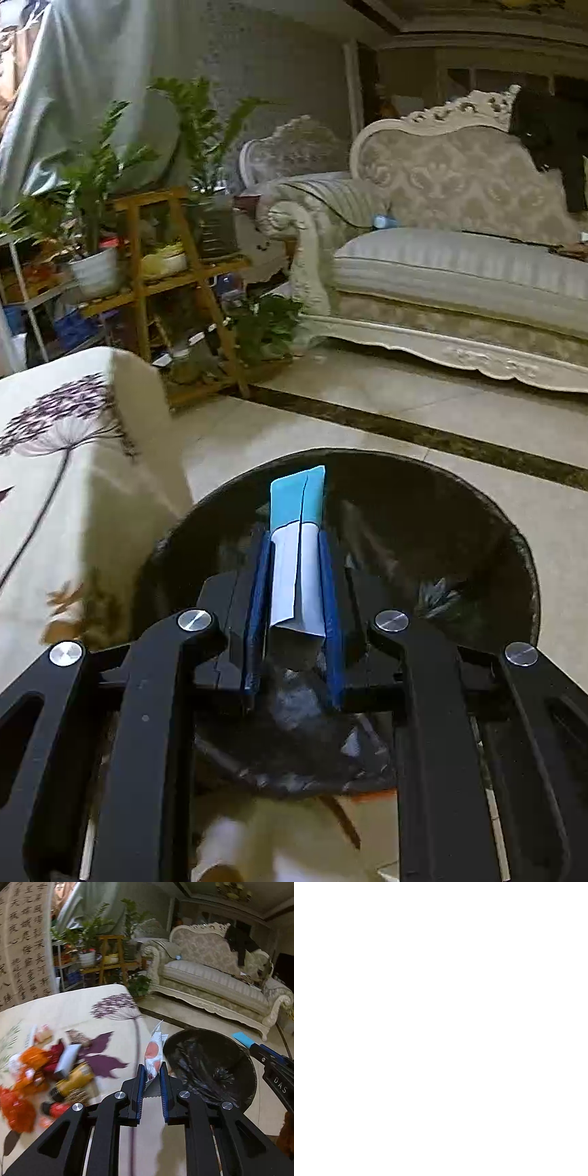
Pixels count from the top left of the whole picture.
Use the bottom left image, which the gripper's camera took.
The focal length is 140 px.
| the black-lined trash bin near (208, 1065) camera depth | 0.401 m |
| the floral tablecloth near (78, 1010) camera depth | 0.303 m |
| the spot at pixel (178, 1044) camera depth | 0.391 m |
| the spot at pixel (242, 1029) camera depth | 1.369 m |
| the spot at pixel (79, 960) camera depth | 1.003 m |
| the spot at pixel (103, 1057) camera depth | 0.207 m |
